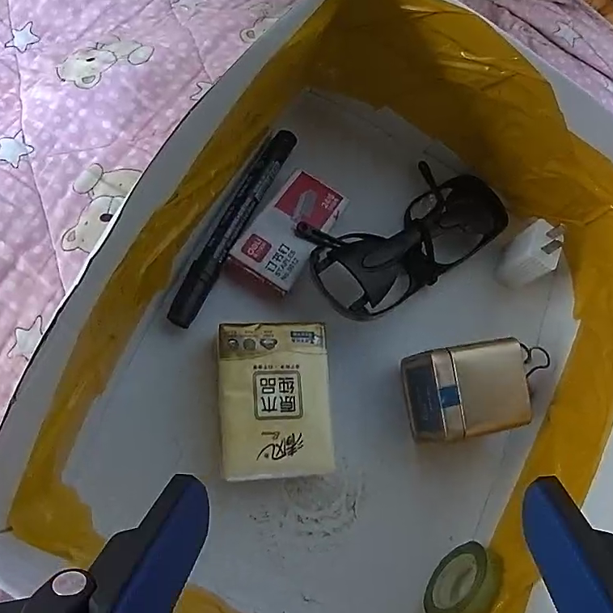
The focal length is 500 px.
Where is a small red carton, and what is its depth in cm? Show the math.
Pixel: (272, 255)
Opposite edges: (259, 212), (312, 248)
Apparent size = √((312 − 259)² + (248 − 212)²) = 64 px
True size ≈ 3.6 cm
Distance from the camera = focal length × true size ÷ apparent size = 500 × 3.6 ÷ 64 = 28.1 cm
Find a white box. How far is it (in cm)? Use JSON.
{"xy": [317, 577], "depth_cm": 24.2}
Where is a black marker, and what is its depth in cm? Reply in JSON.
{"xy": [254, 186], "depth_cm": 26.3}
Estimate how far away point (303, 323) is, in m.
0.269
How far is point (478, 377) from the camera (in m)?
0.243
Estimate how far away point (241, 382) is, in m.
0.227
